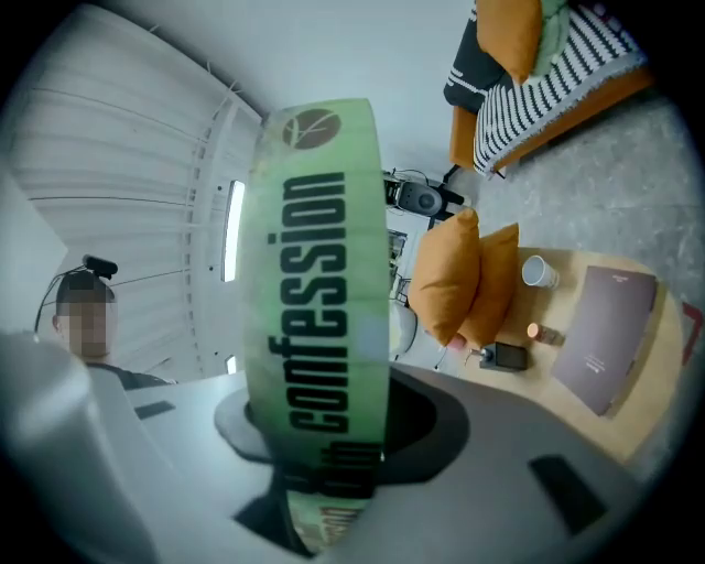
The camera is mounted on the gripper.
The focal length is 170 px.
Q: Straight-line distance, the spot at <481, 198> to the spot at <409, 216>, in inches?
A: 63.3 in
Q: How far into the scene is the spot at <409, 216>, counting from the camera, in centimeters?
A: 287.1 cm
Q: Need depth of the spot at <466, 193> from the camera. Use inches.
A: 66.1 in
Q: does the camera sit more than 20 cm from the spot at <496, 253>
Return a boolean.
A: True
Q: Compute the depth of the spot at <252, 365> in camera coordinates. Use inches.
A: 1.8 in
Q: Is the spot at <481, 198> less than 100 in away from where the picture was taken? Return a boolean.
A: True
